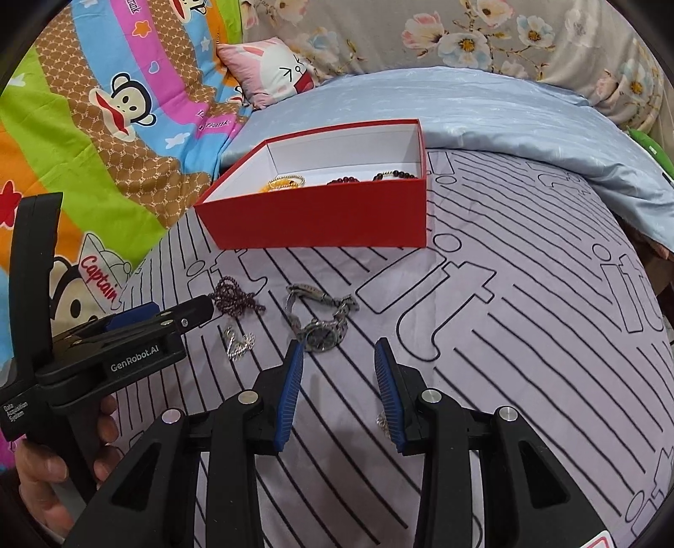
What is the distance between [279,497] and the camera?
0.370 feet

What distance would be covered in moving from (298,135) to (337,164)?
71mm

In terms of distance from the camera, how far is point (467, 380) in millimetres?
137

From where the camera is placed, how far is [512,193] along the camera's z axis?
0.239 meters

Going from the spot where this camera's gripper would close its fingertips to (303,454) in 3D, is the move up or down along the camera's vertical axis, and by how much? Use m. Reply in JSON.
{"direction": "down", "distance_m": 0.065}

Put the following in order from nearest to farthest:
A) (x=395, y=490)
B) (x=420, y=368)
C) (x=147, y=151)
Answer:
(x=395, y=490)
(x=420, y=368)
(x=147, y=151)

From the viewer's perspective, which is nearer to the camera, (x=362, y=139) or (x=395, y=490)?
(x=395, y=490)

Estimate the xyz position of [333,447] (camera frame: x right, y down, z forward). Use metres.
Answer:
(-0.003, 0.095, 0.130)

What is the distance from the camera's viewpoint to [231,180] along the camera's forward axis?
11.27 inches

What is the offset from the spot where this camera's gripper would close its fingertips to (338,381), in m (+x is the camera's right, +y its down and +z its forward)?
(-0.001, 0.026, 0.029)

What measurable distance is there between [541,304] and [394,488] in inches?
6.30

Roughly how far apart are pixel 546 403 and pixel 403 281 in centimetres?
13.9

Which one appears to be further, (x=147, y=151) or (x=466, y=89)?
(x=466, y=89)

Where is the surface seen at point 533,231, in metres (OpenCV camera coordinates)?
(0.188, -0.050, 0.196)

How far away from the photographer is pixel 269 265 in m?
0.242

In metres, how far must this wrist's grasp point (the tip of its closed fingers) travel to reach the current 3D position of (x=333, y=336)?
0.042

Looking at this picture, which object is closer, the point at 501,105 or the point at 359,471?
the point at 359,471

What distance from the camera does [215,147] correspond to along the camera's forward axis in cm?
46.7

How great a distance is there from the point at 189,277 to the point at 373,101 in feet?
1.791

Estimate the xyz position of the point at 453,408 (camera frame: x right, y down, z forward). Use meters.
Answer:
(0.036, 0.039, 0.069)

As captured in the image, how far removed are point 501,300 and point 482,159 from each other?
0.246 metres

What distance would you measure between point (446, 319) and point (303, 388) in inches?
4.16

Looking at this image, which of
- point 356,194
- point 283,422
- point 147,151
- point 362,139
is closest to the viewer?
point 283,422

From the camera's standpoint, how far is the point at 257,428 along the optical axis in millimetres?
68

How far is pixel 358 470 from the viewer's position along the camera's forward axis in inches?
4.68

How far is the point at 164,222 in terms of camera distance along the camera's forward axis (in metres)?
0.413

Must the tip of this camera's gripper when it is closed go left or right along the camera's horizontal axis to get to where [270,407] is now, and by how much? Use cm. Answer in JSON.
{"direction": "left", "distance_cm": 2.3}
